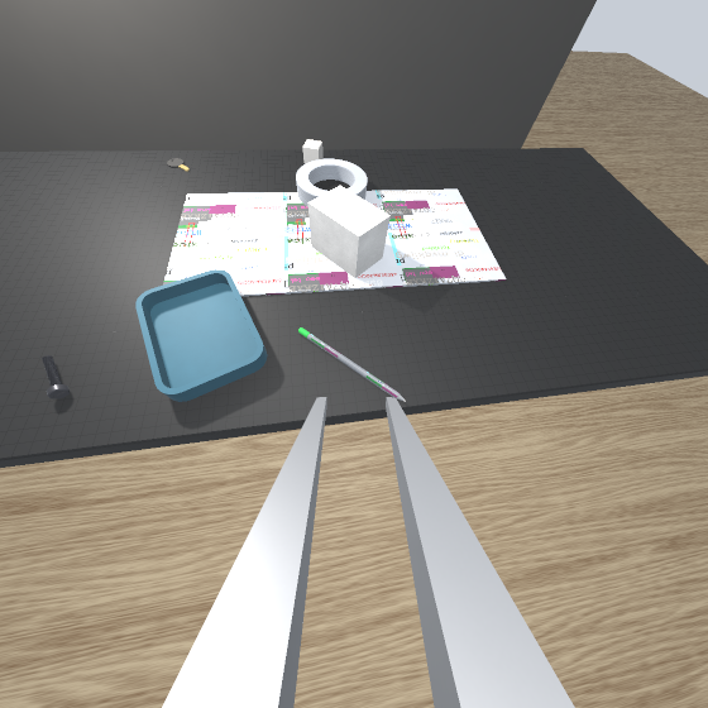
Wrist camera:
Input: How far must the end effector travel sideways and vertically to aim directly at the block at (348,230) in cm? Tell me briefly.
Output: Needs 0.5 centimeters to the left and 5.7 centimeters up to point at the block at (348,230).
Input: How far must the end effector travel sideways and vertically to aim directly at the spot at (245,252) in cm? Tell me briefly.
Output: Needs 14.9 centimeters to the left and 2.7 centimeters up to point at the spot at (245,252).
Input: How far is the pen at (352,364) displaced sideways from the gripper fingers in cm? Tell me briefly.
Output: About 0.1 centimeters to the left.
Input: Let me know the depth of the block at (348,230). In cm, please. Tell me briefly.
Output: 32.8 centimeters, roughly.
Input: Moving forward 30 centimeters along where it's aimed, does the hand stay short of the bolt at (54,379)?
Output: no
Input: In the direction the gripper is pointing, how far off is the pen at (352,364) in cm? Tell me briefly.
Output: 17.5 centimeters ahead.
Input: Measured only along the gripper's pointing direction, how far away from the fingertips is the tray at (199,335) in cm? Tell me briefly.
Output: It's 19.8 centimeters.
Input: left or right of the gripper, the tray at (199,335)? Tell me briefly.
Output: Easy: left.
